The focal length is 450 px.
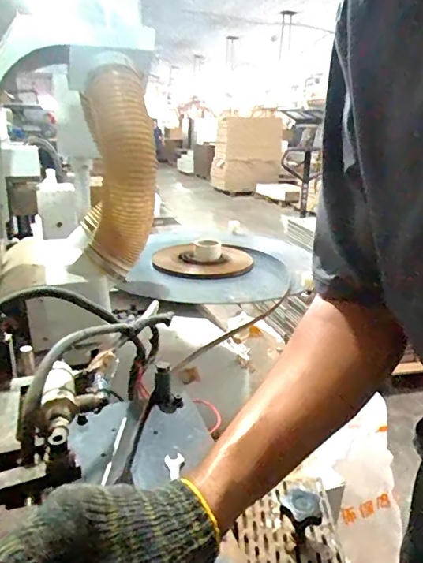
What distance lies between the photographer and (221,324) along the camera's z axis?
3.663 feet

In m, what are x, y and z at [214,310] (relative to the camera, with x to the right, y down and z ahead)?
(0.007, 0.072, 1.128)

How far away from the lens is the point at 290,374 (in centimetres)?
40.3

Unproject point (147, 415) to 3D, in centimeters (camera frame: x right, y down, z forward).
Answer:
(-9.2, 19.4, 65.1)

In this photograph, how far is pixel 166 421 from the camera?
2.157ft

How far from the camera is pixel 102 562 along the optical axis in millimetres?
252

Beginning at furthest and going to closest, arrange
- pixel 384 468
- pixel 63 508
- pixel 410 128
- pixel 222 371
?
pixel 384 468 > pixel 222 371 > pixel 410 128 > pixel 63 508

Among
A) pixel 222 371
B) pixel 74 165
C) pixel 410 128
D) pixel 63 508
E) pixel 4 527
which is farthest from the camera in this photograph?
pixel 74 165

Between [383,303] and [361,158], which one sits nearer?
[361,158]

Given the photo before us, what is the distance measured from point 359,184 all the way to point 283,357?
0.574ft

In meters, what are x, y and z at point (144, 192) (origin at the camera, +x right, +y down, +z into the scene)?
(-0.129, -0.170, 0.863)

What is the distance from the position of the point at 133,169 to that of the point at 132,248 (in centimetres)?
17.0

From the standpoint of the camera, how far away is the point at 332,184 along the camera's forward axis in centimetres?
40.0

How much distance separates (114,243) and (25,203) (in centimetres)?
57.7

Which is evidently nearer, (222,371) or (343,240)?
(343,240)

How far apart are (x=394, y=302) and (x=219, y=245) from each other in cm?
111.8

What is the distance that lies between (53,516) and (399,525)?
4.337ft

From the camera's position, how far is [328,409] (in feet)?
1.269

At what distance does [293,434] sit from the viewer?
1.203ft

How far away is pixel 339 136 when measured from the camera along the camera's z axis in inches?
15.03

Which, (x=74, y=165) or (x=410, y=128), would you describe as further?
(x=74, y=165)

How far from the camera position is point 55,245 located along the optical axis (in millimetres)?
1165

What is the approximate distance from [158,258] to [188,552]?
1.156 meters
